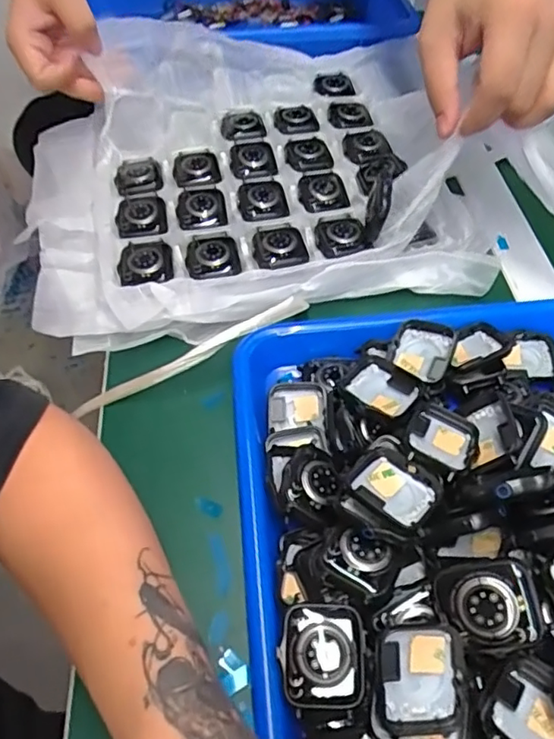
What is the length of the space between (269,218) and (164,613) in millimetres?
309

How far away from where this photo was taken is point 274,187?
1.550ft

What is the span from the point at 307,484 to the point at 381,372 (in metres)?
0.087

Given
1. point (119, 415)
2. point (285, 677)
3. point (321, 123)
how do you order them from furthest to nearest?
point (321, 123)
point (119, 415)
point (285, 677)

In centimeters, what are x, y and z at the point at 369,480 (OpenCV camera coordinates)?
(4.8, 5.8, 30.2)

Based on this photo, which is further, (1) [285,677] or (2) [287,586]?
(2) [287,586]

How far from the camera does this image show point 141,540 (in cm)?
25.7

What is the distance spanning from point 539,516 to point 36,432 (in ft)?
0.813

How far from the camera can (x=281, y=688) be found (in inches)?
10.02

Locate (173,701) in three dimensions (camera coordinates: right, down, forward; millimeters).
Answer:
(-35, 111, 194)

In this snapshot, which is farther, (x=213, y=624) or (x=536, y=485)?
(x=213, y=624)

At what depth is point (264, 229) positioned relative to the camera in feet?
1.451

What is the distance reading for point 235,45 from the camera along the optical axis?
22.98 inches

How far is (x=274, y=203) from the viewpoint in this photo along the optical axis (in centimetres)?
45.6

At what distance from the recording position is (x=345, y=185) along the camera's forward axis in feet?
1.542

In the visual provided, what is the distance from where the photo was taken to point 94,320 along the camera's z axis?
0.418 m

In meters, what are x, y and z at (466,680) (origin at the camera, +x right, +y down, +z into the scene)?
(0.082, 0.135, 0.251)

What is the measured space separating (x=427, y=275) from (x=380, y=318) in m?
0.068

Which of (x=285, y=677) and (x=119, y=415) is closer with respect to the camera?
(x=285, y=677)

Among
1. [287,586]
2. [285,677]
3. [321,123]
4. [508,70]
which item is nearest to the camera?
[285,677]

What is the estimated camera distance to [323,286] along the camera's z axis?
1.367 ft

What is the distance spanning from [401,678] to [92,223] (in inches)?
15.50

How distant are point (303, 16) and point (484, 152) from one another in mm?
338
